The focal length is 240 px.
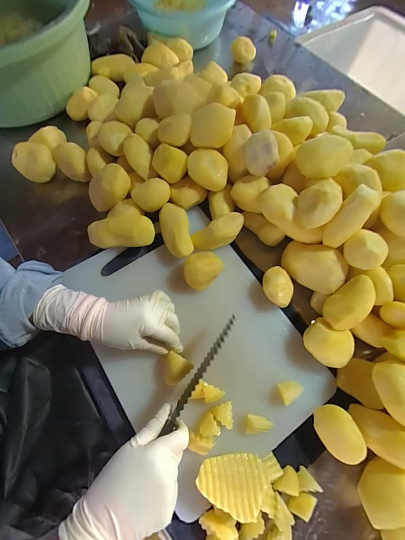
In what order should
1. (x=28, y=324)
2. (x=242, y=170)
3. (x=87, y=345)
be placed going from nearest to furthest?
(x=28, y=324) → (x=87, y=345) → (x=242, y=170)

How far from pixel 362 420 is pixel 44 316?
0.433 metres

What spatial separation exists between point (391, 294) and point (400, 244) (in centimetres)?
7.9

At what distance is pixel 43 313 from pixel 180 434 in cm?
21.8

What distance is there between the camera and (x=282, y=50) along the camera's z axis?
0.650 m

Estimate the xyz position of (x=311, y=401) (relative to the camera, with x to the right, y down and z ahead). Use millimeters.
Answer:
(158, 189, 349)

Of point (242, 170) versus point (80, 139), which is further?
point (80, 139)

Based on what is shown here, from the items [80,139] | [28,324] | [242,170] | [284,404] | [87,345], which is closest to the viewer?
[28,324]

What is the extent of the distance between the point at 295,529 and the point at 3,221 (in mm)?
668

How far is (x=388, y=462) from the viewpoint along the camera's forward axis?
1.007ft

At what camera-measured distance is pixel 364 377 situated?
1.109 ft

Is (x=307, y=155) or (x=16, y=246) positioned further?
(x=16, y=246)

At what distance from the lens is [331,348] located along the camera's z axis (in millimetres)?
340

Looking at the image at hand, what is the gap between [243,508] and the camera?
0.888 feet

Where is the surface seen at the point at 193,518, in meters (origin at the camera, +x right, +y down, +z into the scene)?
(-0.011, 0.306, 0.297)

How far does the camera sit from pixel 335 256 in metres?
0.359

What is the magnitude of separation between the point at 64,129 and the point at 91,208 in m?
0.225

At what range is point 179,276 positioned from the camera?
40.7 centimetres

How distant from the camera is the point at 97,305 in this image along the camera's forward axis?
0.318m

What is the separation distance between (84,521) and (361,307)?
0.374 metres

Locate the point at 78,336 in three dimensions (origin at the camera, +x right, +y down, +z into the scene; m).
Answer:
(-0.155, 0.083, 0.304)

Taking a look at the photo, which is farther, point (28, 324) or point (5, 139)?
point (5, 139)

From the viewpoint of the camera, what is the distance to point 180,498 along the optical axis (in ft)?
1.000
